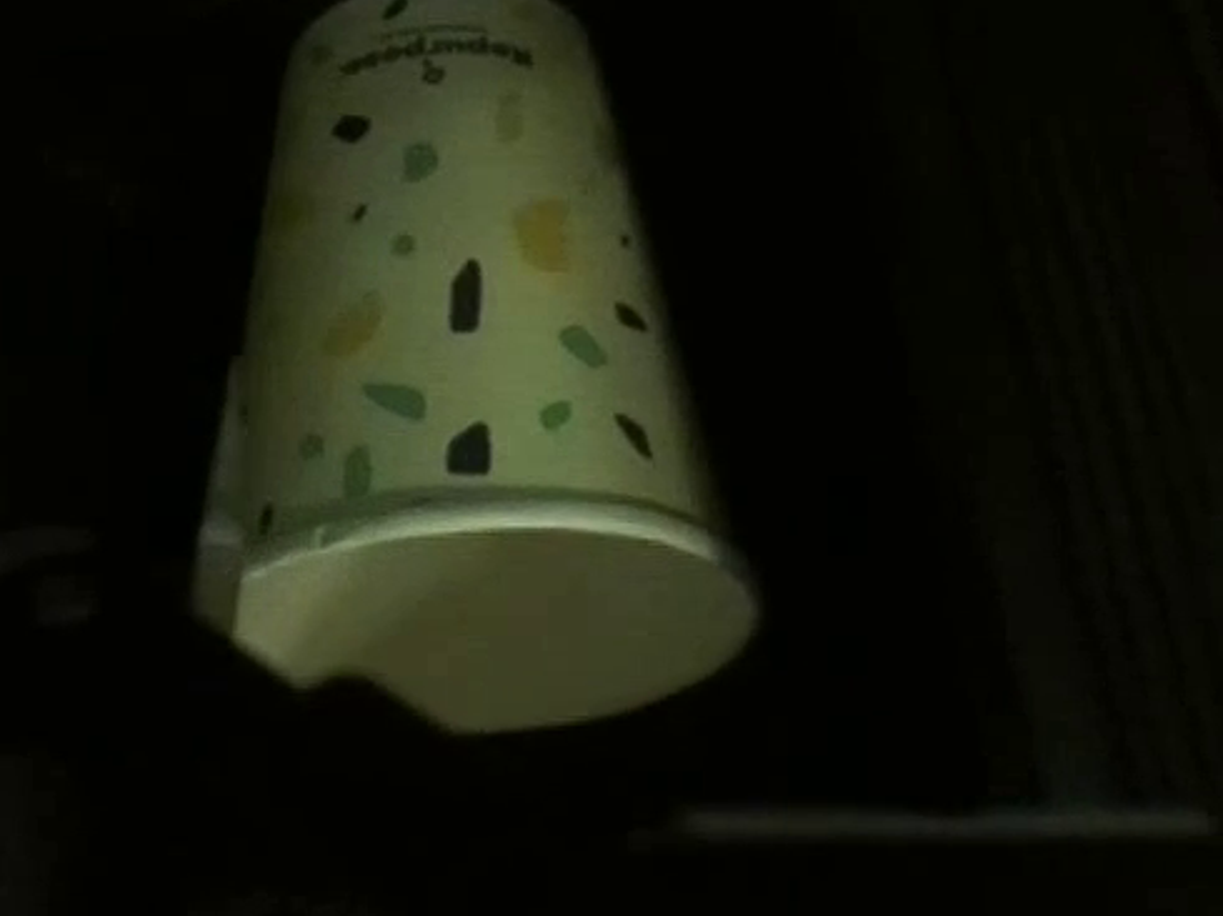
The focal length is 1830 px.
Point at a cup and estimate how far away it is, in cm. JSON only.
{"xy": [451, 276], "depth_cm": 28.5}
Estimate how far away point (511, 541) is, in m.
0.261
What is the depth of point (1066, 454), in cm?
22.1
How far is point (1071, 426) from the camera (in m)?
0.222
